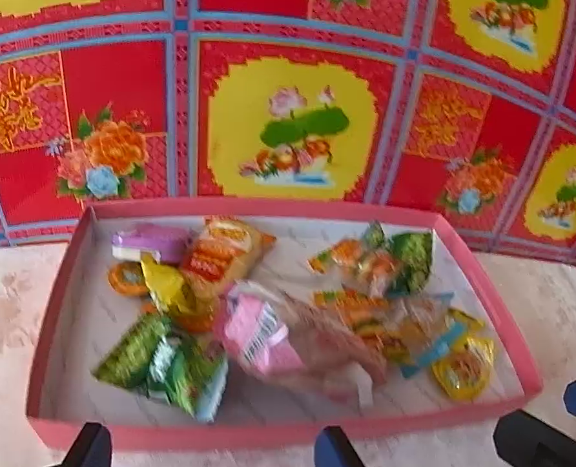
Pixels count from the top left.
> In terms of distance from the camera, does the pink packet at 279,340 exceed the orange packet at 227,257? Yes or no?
no
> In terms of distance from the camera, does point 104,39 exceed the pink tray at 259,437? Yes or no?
yes
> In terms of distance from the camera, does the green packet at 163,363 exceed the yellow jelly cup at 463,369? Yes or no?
no
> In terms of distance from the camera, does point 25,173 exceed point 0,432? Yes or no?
yes
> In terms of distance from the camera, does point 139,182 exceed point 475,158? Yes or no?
no
